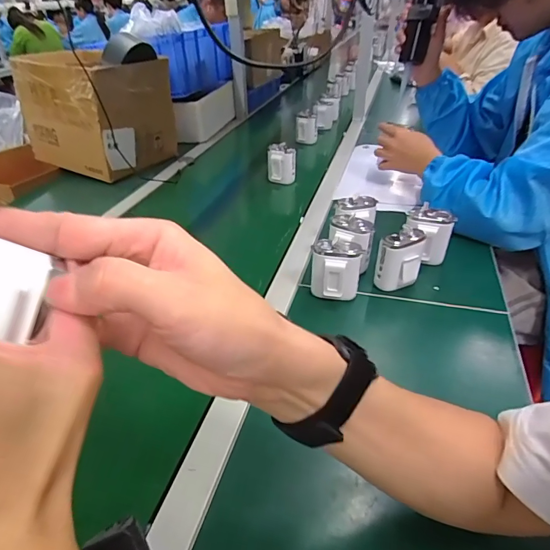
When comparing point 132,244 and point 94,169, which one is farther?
point 94,169

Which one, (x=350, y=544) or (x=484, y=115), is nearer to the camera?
(x=350, y=544)

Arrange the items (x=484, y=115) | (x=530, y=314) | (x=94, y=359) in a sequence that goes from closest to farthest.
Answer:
(x=94, y=359), (x=530, y=314), (x=484, y=115)

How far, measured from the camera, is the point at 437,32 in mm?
901

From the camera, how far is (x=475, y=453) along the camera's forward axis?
11.14 inches

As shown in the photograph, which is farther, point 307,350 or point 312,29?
point 312,29

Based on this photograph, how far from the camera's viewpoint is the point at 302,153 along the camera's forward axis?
1.33 meters

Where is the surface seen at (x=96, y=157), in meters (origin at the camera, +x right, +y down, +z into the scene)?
(-0.467, -0.301, 1.041)

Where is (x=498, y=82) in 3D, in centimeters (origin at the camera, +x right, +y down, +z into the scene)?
(50.8, -43.6, 103.0)

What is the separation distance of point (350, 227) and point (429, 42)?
543 mm

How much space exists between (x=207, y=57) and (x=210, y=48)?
0.096ft

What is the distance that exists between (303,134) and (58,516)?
1.28 metres

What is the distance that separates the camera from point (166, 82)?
3.742 ft

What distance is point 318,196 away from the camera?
1223mm

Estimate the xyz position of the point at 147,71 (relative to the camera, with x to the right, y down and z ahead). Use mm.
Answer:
(-326, -506, 1041)

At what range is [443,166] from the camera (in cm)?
80.3

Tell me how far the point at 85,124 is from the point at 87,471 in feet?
3.00

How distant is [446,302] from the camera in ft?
2.01

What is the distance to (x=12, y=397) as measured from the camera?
0.13 meters

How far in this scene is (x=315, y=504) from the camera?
1.206ft

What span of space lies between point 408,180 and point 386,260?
44.8 centimetres

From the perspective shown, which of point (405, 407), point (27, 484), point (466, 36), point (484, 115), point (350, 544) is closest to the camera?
point (27, 484)

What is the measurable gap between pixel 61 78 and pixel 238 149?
57.9 centimetres
